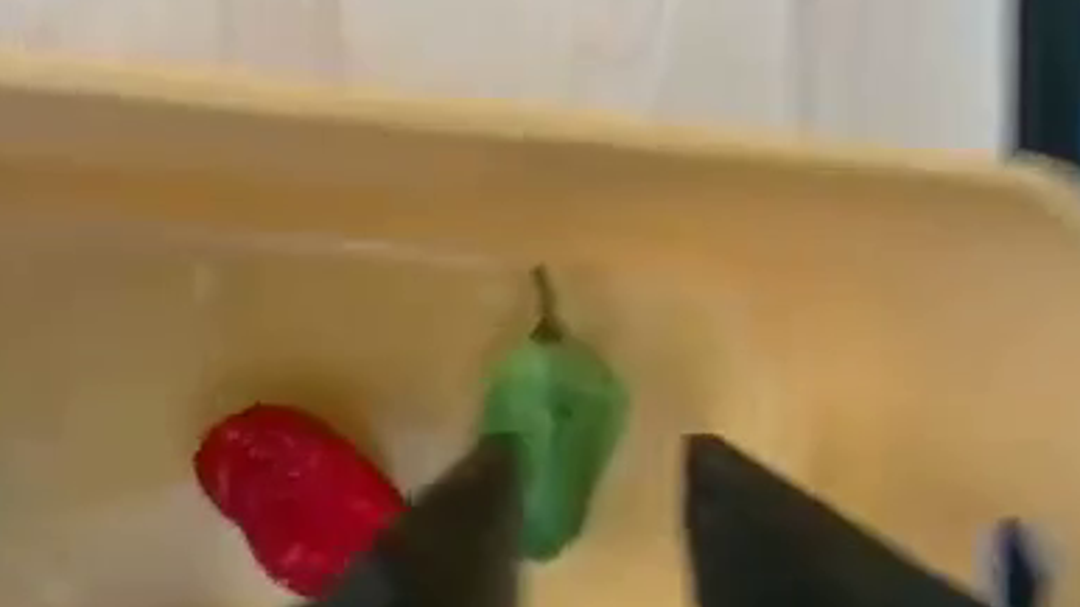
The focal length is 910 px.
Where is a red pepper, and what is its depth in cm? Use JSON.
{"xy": [289, 482], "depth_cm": 15.6}
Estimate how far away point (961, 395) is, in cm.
13.3
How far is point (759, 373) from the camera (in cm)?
18.1
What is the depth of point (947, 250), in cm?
12.3
